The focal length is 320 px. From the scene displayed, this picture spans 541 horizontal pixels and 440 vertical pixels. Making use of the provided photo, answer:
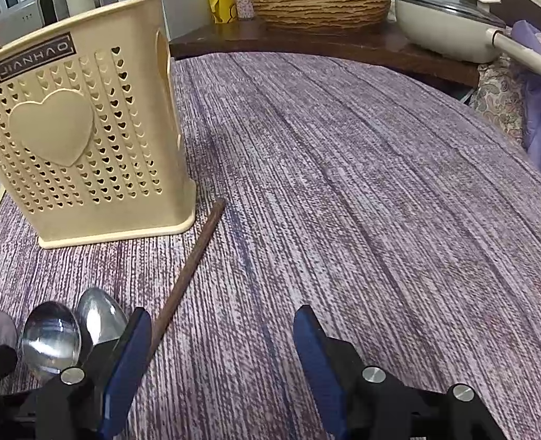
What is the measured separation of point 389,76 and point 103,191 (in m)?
0.452

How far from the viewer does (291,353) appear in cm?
15.6

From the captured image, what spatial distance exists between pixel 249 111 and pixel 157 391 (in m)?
0.299

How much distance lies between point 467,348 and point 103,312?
0.675 ft

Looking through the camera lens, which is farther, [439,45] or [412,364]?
[439,45]

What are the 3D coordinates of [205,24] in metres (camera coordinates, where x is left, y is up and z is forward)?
(0.191, 0.644, 0.903)

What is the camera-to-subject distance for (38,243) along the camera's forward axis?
215mm

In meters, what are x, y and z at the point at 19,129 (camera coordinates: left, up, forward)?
(0.143, 0.055, 0.140)

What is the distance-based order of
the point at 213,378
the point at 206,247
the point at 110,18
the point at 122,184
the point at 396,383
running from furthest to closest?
the point at 206,247 → the point at 122,184 → the point at 213,378 → the point at 110,18 → the point at 396,383

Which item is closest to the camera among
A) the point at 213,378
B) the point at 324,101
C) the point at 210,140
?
the point at 213,378

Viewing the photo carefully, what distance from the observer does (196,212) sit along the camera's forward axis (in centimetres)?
23.4

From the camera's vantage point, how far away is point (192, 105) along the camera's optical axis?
379 mm

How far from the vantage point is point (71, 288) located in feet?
0.602

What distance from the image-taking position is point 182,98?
402 millimetres

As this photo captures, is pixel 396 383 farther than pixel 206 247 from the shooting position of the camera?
No

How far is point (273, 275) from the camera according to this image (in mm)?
192

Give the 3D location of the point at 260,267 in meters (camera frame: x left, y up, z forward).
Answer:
(0.006, -0.029, 0.197)

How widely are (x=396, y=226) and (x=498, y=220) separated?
0.102m

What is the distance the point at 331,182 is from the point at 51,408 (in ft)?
0.786

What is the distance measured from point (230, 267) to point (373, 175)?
5.77 inches

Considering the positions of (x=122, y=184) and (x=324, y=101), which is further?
(x=324, y=101)

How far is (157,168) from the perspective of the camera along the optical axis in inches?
7.22

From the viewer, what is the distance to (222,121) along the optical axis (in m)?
0.342
